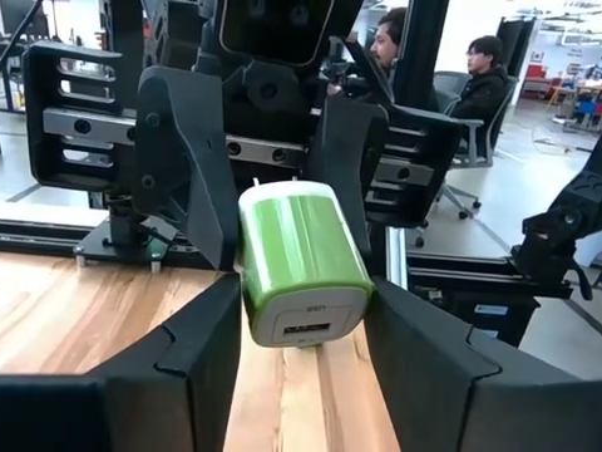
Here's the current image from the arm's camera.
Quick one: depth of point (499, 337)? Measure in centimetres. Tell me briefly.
Roughly 63.7 centimetres from the viewpoint.

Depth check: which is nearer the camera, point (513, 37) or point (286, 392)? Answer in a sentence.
Point (286, 392) is the nearer one.

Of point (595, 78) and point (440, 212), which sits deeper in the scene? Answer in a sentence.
Point (595, 78) is the more distant one.

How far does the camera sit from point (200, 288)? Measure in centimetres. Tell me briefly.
Estimated at 54.0 centimetres.

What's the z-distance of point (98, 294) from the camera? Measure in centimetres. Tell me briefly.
49.5 centimetres.

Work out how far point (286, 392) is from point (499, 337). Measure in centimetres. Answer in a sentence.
It comes to 39.8 centimetres.

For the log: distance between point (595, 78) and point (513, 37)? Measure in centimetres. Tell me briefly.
Roughly 187.5 centimetres.

